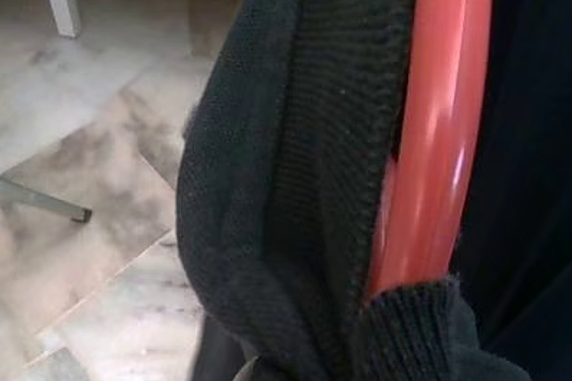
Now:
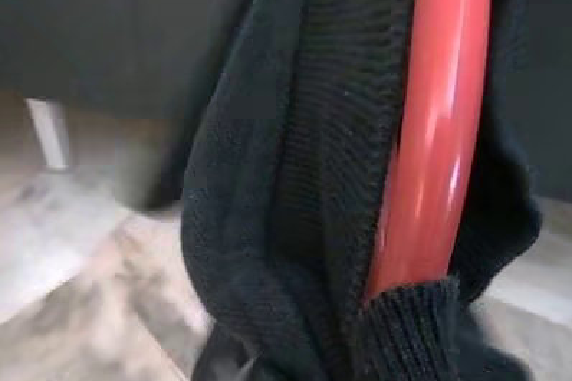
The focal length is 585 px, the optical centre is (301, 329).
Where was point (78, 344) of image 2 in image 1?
[92, 178]
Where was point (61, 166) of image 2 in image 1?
[71, 32]
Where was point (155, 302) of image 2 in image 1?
[160, 147]
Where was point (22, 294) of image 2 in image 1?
[40, 137]
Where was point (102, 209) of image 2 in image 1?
[109, 71]
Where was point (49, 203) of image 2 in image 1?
[61, 65]
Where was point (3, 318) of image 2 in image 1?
[25, 155]
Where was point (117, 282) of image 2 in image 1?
[125, 130]
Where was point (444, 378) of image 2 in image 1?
on the gripper
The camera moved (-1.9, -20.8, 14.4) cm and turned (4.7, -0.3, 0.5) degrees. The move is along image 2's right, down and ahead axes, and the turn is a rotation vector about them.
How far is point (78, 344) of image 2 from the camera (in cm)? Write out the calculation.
Same point in image 1: (92, 178)
Lens distortion: small
Without the rotation = (92, 178) rotated by (-4.7, 0.3, -0.5) degrees = (98, 230)
Parallax in y = 230 - 344 = -114 px
Pixels from centre = 230 - 329 = -99 px
Depth = (focal length · move down - pixels from centre · move ahead) / parallax = (585 · (-20.8) - (-99) · 14.4) / (-114) = (-12168 - (-1425.6)) / (-114) = -10742.4 / (-114) = 94.2 cm
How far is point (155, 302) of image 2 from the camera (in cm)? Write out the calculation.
Same point in image 1: (160, 147)
Lens distortion: small
Without the rotation = (160, 147) rotated by (-4.7, 0.3, -0.5) degrees = (165, 200)
Parallax in y = 200 - 302 = -102 px
Pixels from centre = 200 - 329 = -129 px
Depth = (focal length · move down - pixels from centre · move ahead) / parallax = (585 · (-20.8) - (-129) · 14.4) / (-102) = (-12168 - (-1857.6)) / (-102) = -10310.4 / (-102) = 101.1 cm
